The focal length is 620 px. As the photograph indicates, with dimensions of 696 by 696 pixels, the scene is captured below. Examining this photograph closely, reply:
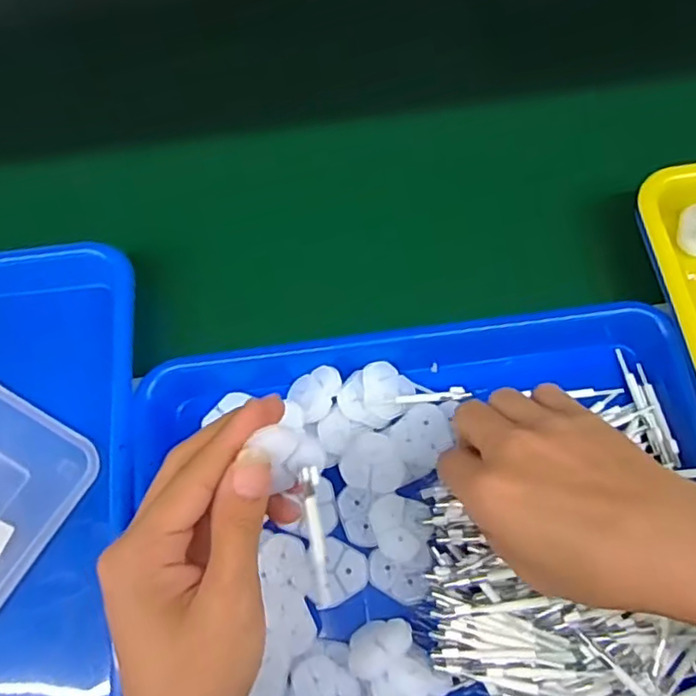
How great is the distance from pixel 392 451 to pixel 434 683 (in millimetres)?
124

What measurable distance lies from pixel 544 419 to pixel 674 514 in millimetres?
68

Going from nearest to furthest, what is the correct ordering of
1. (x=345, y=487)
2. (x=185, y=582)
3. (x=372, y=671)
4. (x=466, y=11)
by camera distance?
(x=185, y=582) < (x=372, y=671) < (x=345, y=487) < (x=466, y=11)

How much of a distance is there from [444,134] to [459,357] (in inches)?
16.90

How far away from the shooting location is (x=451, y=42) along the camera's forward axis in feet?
2.287

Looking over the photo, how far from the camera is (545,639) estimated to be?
0.969ft

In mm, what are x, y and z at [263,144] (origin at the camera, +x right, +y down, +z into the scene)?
(-96, -232, 738)

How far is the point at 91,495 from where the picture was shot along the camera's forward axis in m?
0.378

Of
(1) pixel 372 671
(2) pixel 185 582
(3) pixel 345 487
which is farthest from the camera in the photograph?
(3) pixel 345 487

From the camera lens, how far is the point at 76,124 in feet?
2.127

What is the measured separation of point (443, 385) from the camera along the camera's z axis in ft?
1.281

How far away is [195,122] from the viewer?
71.0 cm

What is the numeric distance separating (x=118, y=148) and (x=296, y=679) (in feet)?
1.845

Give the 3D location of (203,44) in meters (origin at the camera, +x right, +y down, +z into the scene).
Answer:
(-0.153, -0.323, 0.695)

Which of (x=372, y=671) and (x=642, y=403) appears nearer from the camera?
(x=372, y=671)

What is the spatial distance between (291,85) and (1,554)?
0.575 m

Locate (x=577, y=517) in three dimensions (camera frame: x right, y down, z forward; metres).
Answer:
(0.091, 0.067, 0.236)

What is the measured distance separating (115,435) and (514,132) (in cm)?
57.6

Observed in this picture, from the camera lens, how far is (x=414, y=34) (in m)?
0.704

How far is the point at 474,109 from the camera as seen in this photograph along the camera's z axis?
721 millimetres

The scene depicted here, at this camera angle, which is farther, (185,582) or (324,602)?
(324,602)

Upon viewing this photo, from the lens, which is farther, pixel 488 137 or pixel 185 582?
pixel 488 137

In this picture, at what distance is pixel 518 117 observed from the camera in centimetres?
72.0
